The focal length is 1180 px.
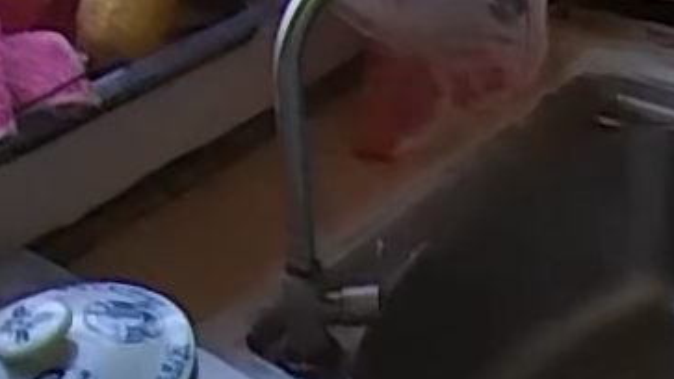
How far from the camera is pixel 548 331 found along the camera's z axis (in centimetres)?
102.7

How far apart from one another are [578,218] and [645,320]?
0.347 ft

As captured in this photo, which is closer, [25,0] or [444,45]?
[25,0]

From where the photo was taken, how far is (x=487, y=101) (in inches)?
40.53

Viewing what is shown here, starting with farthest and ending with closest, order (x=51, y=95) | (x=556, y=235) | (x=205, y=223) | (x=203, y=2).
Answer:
(x=556, y=235), (x=205, y=223), (x=203, y=2), (x=51, y=95)

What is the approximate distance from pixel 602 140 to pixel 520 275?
139mm

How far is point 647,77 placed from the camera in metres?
1.02

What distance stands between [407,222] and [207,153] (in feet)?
0.56

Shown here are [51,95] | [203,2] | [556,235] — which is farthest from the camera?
[556,235]

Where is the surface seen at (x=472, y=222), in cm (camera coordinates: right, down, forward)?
(11.0, 2.6, 95.7)

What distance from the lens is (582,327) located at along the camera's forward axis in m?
1.03

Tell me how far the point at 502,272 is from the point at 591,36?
235mm

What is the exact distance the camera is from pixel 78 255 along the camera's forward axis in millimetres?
907

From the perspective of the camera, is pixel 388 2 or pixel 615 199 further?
pixel 615 199

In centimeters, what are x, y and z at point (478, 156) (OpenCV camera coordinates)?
(11.4, -2.6, 95.0)

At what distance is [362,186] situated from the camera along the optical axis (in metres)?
0.94

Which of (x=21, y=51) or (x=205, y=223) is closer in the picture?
(x=21, y=51)

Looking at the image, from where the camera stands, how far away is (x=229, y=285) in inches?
36.48

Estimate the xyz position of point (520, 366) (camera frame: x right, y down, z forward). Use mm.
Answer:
(155, 149, 1000)

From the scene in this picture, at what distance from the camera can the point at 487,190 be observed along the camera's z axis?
3.137ft

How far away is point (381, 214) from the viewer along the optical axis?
0.93 meters

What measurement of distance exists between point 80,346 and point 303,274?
0.23m

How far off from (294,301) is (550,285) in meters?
0.35
